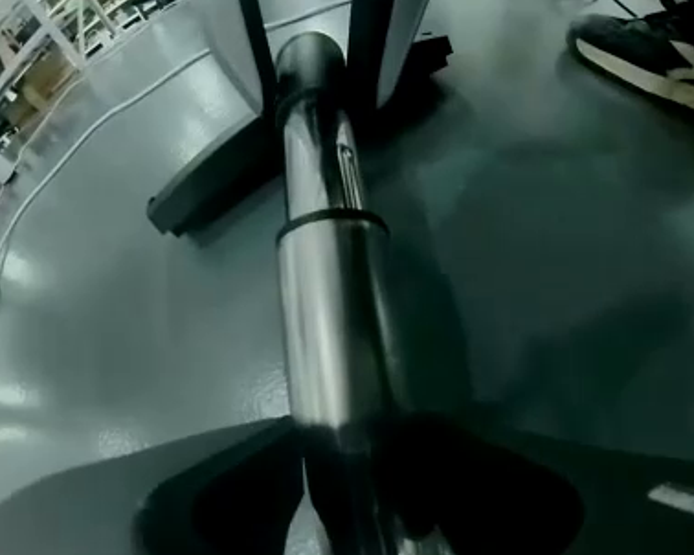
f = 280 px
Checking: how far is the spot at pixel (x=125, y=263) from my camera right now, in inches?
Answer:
8.0in.
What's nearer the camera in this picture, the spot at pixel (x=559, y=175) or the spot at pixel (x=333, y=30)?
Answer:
The spot at pixel (x=559, y=175).
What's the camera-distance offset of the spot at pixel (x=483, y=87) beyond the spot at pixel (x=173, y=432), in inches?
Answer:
2.4in.
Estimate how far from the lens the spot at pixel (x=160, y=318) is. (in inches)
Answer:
6.8in.
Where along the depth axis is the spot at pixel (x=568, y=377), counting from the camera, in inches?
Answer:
4.5in.
